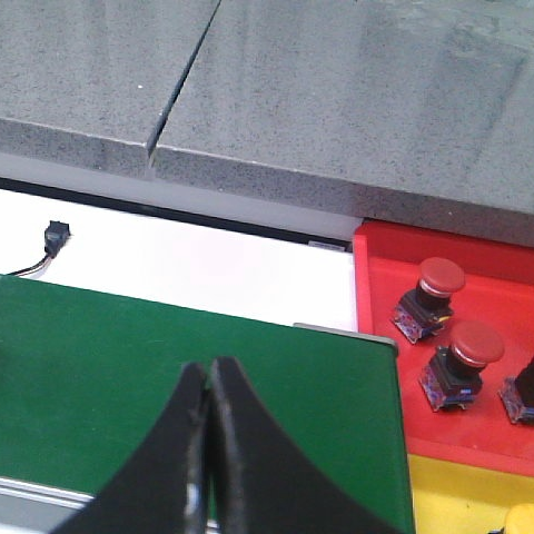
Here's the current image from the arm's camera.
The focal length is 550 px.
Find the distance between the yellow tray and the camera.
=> 39.6 centimetres
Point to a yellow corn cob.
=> I can't see the yellow corn cob here.
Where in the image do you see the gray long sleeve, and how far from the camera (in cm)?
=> I'd need a view that shows the gray long sleeve, and this one doesn't.
